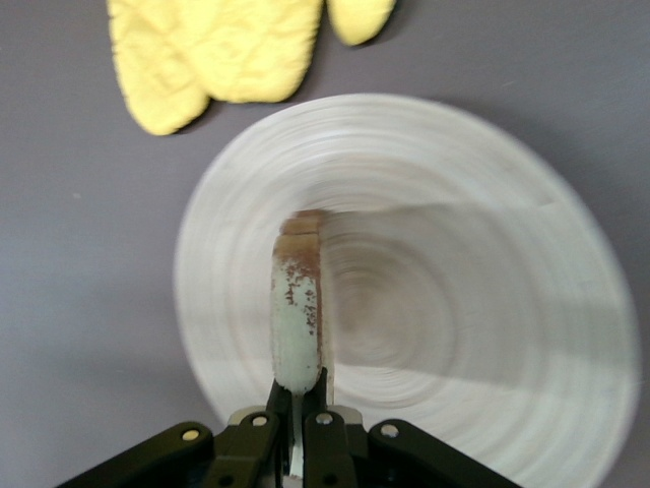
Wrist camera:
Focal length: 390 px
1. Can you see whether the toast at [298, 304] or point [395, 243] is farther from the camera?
point [395, 243]
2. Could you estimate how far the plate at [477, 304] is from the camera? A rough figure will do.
about 239 mm
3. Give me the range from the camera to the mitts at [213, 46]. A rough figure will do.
about 269 mm
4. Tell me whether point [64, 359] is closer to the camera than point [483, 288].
nope
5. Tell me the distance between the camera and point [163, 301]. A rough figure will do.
about 397 mm
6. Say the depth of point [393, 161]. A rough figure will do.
about 230 mm
